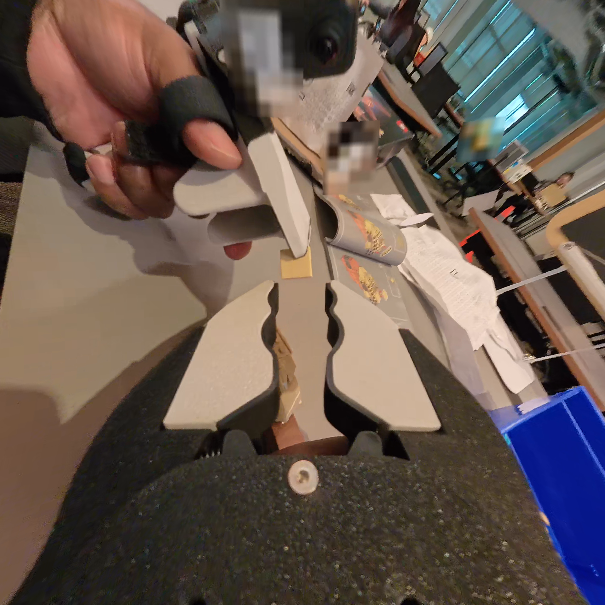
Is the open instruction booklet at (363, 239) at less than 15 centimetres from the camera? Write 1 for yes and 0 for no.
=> 0
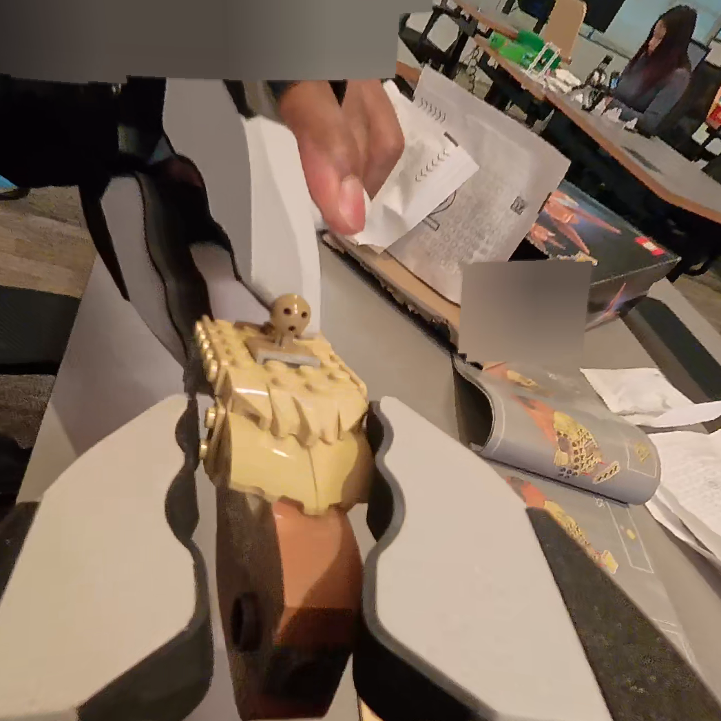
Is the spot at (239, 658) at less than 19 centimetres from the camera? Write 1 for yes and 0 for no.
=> 1
